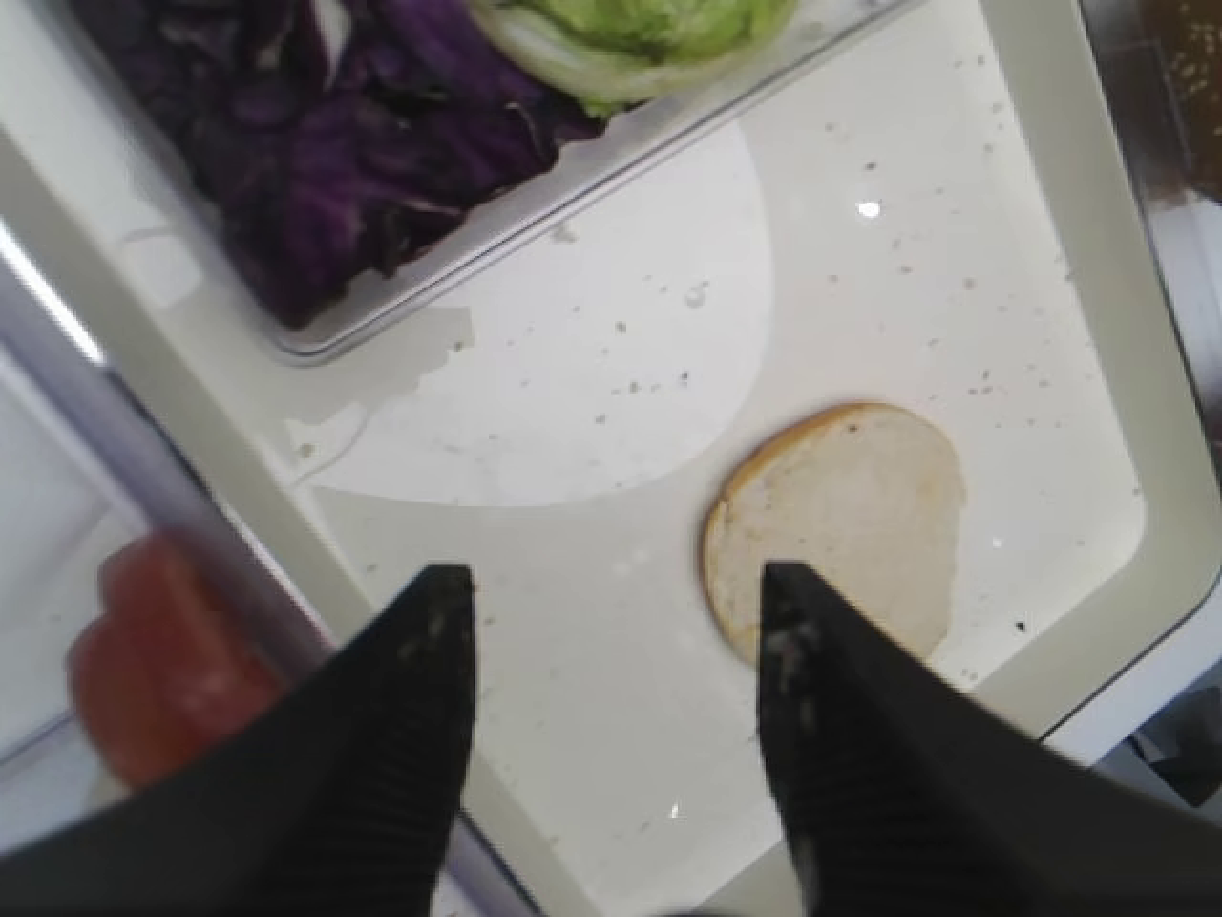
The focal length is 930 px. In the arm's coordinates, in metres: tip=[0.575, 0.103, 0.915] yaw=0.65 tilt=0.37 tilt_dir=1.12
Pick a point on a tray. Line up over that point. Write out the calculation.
Tray: at (774, 276)
Going straight down, the gripper lands at: (452, 427)
Offset right in the picture ≈ 0.091 m
Offset up in the picture ≈ 0.036 m
Picture right, in the arm's axes = (cos(yaw), sin(yaw)) = (cos(0.65), sin(0.65)) = (0.796, 0.605)
Picture up, in the arm's axes = (-sin(yaw), cos(yaw)) = (-0.605, 0.796)
Move = offset right × picture right + offset up × picture up = 0.091 × (0.796, 0.605) + 0.036 × (-0.605, 0.796) = (0.051, 0.084) m
Target = tip + move = (0.575, 0.103) + (0.051, 0.084) = (0.626, 0.187) m
Length of the move = √(0.051² + 0.084²) = 0.098 m
Already lined up (within 0.02 m)? 0.098 ≥ 0.02, so no
